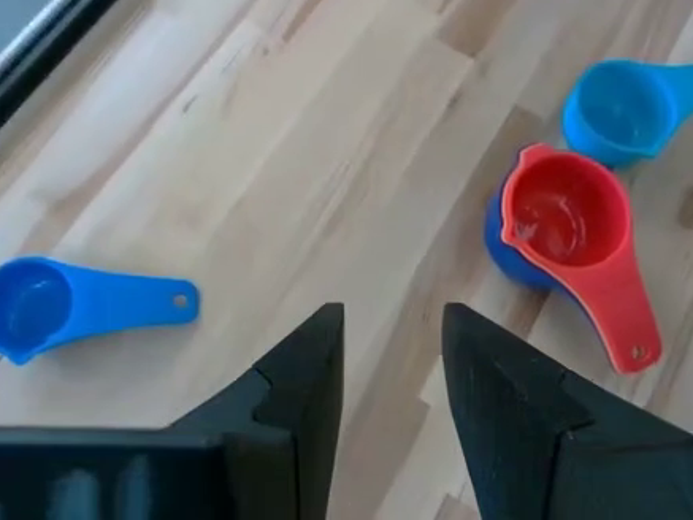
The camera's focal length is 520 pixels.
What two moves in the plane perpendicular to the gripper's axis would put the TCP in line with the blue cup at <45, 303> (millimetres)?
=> left 213, down 98
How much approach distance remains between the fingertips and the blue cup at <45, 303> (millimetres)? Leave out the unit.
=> 202
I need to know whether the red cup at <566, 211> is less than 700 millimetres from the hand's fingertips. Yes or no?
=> Yes
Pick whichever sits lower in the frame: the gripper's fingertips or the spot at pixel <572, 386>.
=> The spot at pixel <572, 386>
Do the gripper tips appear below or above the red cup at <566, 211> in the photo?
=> Below
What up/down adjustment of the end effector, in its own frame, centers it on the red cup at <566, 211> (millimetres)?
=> down 46
